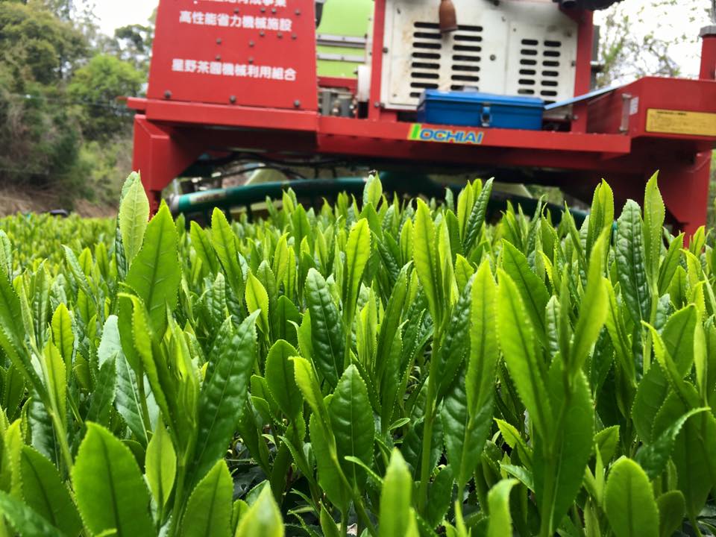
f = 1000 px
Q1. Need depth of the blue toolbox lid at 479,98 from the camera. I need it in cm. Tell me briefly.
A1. 294 centimeters.

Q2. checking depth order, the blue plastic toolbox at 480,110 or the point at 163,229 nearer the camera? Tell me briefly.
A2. Going with the point at 163,229.

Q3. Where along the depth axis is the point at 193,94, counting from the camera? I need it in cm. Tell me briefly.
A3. Maybe 295 centimeters.

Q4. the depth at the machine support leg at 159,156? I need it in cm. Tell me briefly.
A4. Close to 295 centimeters.

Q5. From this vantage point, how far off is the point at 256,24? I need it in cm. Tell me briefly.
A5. Looks like 299 centimeters.

